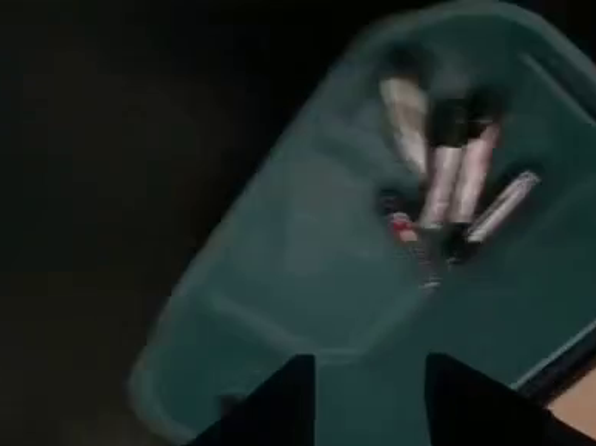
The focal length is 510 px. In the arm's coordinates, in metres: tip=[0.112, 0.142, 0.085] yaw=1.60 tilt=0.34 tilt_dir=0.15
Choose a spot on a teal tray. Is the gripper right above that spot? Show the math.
Teal tray: pixel (300, 283)
Where the gripper would land: (345, 184)
Error right in the image ~ -0.016 m
Error up in the image ~ -0.041 m
Image right, in the arm's axes = (cos(yaw), sin(yaw)) = (cos(1.60), sin(1.60)) = (-0.029, 1.000)
Image up, in the arm's axes = (-sin(yaw), cos(yaw)) = (-1.000, -0.029)
Move = error right * image right + error up * image up = -0.016 * (-0.029, 1.000) + (-0.041) * (-1.000, -0.029) = (0.041, -0.015) m
Goal = tip + move = (0.112, 0.142) + (0.041, -0.015) = (0.153, 0.127) m
Distance to move = sqrt(0.041**2 + (-0.015)**2) = 0.044 m
Lined up (within 0.02 m)? 0.044 >= 0.02, so no
